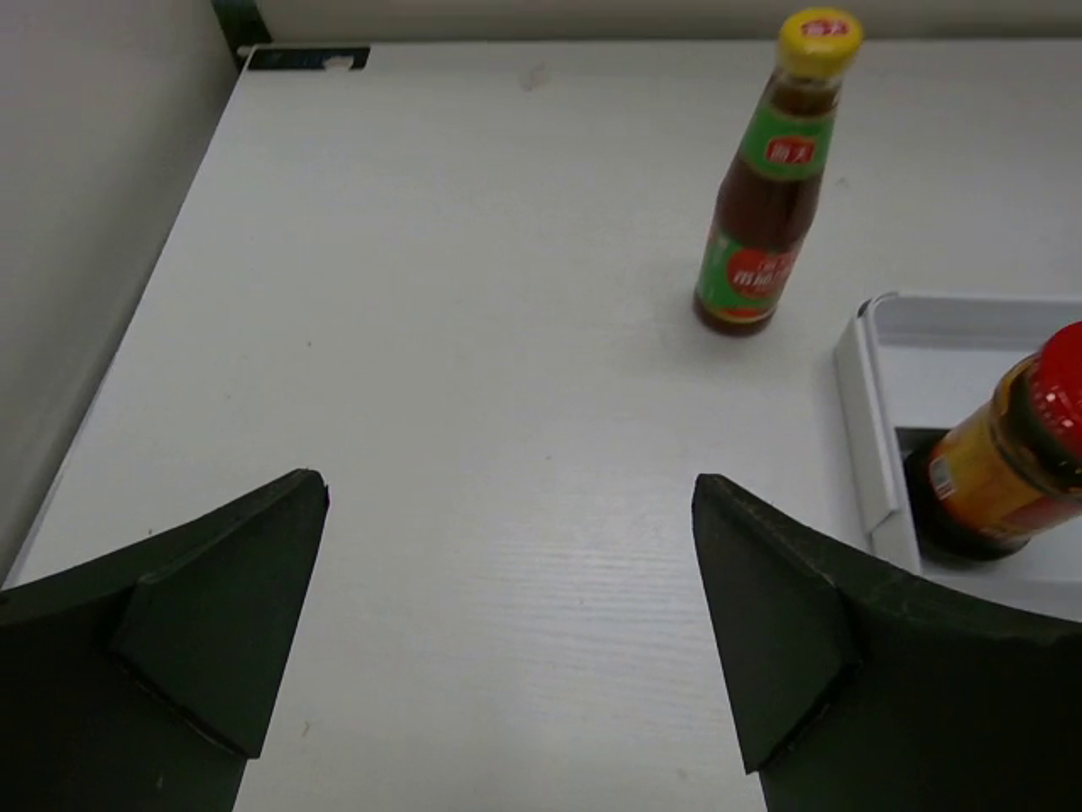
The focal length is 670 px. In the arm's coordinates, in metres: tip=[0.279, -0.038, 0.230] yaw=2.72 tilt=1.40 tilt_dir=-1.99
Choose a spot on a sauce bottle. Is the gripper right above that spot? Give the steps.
Sauce bottle: at (768, 195)
Where the gripper would land: (533, 657)
Gap right in the picture ≈ 0.121 m
Gap up in the picture ≈ 0.197 m
Picture right, in the arm's axes = (cos(yaw), sin(yaw)) = (cos(2.72), sin(2.72)) = (-0.912, 0.409)
Picture up, in the arm's axes = (-sin(yaw), cos(yaw)) = (-0.409, -0.912)
Move = gap right × picture right + gap up × picture up = 0.121 × (-0.912, 0.409) + 0.197 × (-0.409, -0.912) = (-0.191, -0.130) m
Target = tip + move = (0.279, -0.038) + (-0.191, -0.130) = (0.088, -0.168) m
Length of the move = √((-0.191)² + (-0.130)²) = 0.231 m
Lined up (within 0.02 m)? 0.231 ≥ 0.02, so no
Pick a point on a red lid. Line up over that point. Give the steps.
Red lid: at (1057, 371)
Where the gripper would land: (533, 657)
Gap right in the picture ≈ 0.198 m
Gap up in the picture ≈ 0.074 m
Picture right, in the arm's axes = (cos(yaw), sin(yaw)) = (cos(2.72), sin(2.72)) = (-0.912, 0.409)
Picture up, in the arm's axes = (-sin(yaw), cos(yaw)) = (-0.409, -0.912)
Move = gap right × picture right + gap up × picture up = 0.198 × (-0.912, 0.409) + 0.074 × (-0.409, -0.912) = (-0.211, 0.013) m
Target = tip + move = (0.279, -0.038) + (-0.211, 0.013) = (0.068, -0.025) m
Length of the move = √((-0.211)² + 0.013²) = 0.211 m
Lined up before the move (within 0.02 m)? 0.211 ≥ 0.02, so no
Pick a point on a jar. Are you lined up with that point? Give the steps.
Jar: at (998, 481)
Where the gripper would land: (533, 657)
Gap right in the picture ≈ 0.200 m
Gap up in the picture ≈ 0.053 m
Picture right, in the arm's axes = (cos(yaw), sin(yaw)) = (cos(2.72), sin(2.72)) = (-0.912, 0.409)
Picture up, in the arm's axes = (-sin(yaw), cos(yaw)) = (-0.409, -0.912)
Move = gap right × picture right + gap up × picture up = 0.200 × (-0.912, 0.409) + 0.053 × (-0.409, -0.912) = (-0.204, 0.033) m
Target = tip + move = (0.279, -0.038) + (-0.204, 0.033) = (0.075, -0.005) m
Length of the move = √((-0.204)² + 0.033²) = 0.207 m
Lined up (within 0.02 m)? 0.207 ≥ 0.02, so no
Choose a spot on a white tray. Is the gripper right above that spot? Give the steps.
White tray: at (918, 359)
Where the gripper would land: (533, 657)
Gap right in the picture ≈ 0.235 m
Gap up in the picture ≈ 0.167 m
Picture right, in the arm's axes = (cos(yaw), sin(yaw)) = (cos(2.72), sin(2.72)) = (-0.912, 0.409)
Picture up, in the arm's axes = (-sin(yaw), cos(yaw)) = (-0.409, -0.912)
Move = gap right × picture right + gap up × picture up = 0.235 × (-0.912, 0.409) + 0.167 × (-0.409, -0.912) = (-0.283, -0.056) m
Target = tip + move = (0.279, -0.038) + (-0.283, -0.056) = (-0.004, -0.094) m
Length of the move = √((-0.283)² + (-0.056)²) = 0.288 m
Lined up (within 0.02 m)? 0.288 ≥ 0.02, so no
